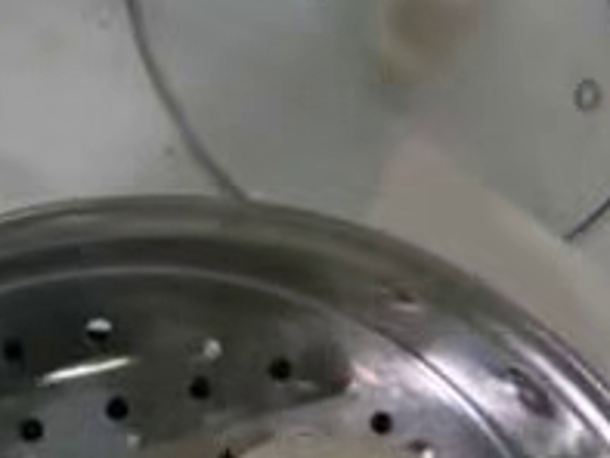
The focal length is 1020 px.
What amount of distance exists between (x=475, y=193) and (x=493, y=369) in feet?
0.710

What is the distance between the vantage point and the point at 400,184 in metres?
0.469

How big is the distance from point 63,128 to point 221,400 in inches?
7.82

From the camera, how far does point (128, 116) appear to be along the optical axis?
0.452 metres

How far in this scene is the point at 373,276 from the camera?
0.882ft

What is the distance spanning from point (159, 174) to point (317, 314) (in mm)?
185

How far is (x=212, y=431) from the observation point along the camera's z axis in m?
0.286

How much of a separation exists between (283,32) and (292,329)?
8.59 inches

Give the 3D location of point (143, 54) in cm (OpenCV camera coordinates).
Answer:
(-7.1, -7.5, 45.7)

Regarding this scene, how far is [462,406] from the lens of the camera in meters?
0.277

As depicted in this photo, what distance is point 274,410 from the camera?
0.948ft

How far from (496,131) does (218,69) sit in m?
0.133

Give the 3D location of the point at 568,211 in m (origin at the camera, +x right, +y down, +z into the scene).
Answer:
(0.124, -0.007, 0.488)

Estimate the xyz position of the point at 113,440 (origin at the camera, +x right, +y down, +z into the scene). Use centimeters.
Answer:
(-5.4, 5.9, 27.8)

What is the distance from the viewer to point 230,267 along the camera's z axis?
27.2cm

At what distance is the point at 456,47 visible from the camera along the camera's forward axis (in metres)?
0.489

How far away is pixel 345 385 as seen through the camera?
286mm
